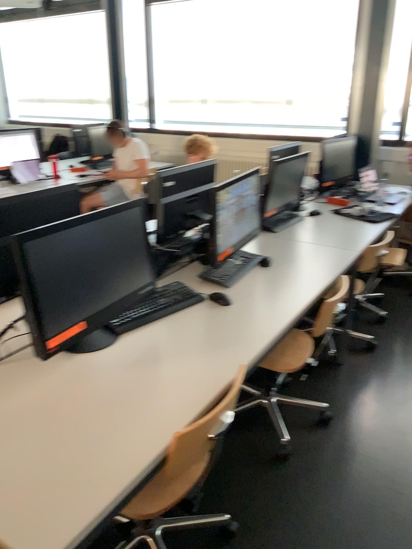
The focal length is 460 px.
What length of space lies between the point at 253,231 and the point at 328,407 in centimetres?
100

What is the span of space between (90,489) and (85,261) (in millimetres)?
685

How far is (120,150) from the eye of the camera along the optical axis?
4.84 meters

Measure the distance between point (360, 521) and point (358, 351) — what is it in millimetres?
1254

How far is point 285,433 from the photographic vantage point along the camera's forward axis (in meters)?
2.15

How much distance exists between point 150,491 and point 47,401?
0.41 m

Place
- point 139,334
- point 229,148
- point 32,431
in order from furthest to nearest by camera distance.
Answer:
point 229,148
point 139,334
point 32,431

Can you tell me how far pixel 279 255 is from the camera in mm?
2498

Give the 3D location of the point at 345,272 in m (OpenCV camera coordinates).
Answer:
(0.70, 0.02, 2.28)

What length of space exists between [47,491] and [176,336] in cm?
73

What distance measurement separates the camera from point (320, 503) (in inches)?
72.8

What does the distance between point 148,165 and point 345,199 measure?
7.49 feet

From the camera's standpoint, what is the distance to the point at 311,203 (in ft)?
11.5

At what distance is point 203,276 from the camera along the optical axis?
2.19 metres

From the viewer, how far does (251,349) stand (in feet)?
5.20

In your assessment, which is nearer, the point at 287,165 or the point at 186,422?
the point at 186,422

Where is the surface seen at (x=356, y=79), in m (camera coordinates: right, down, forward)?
(1.45, -1.82, 4.38)

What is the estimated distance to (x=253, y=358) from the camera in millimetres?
1517

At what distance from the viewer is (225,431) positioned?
62.2 inches

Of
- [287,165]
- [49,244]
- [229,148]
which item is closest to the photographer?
[49,244]

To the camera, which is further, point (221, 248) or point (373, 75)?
point (373, 75)

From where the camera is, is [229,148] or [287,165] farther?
[229,148]

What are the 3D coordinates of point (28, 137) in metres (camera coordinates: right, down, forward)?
(-1.82, -1.35, 4.70)
